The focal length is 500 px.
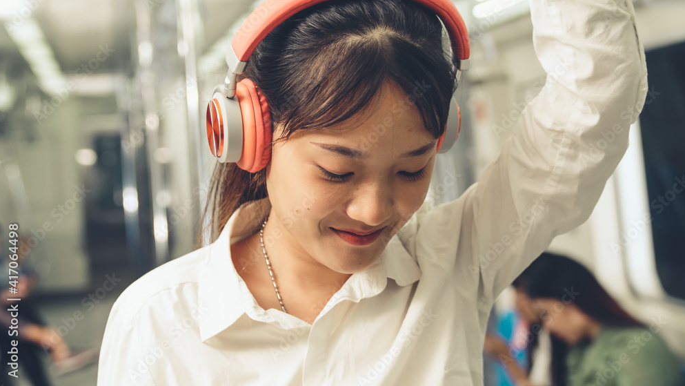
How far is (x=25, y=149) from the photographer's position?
2910 mm

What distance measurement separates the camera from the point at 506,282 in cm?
96

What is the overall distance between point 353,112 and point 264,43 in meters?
0.22

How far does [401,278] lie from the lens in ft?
3.02

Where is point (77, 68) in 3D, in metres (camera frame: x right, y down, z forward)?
(-1.68, -0.79, 3.18)

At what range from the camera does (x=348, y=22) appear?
77cm

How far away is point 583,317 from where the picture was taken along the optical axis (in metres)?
2.32

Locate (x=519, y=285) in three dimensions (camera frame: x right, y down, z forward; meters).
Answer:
(0.87, 0.45, 2.46)

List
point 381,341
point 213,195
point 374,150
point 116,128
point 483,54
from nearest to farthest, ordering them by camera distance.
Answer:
point 374,150 < point 381,341 < point 213,195 < point 483,54 < point 116,128

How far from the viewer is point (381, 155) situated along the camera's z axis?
75 centimetres

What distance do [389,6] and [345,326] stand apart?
55cm

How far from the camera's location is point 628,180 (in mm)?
2267

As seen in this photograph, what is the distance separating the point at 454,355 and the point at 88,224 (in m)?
2.83

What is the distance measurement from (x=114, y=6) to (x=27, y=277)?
5.53 feet

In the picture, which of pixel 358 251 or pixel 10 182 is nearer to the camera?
pixel 358 251

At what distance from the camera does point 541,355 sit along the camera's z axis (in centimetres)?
253

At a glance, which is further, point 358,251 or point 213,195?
point 213,195

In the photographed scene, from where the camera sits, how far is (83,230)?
3071 millimetres

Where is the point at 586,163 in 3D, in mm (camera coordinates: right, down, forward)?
(381, -45, 782)

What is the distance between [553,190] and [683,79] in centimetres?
170

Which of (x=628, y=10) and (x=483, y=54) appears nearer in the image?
(x=628, y=10)

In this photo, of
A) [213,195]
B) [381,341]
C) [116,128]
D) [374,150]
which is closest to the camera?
[374,150]

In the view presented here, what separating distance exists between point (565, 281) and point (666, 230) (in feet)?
1.57
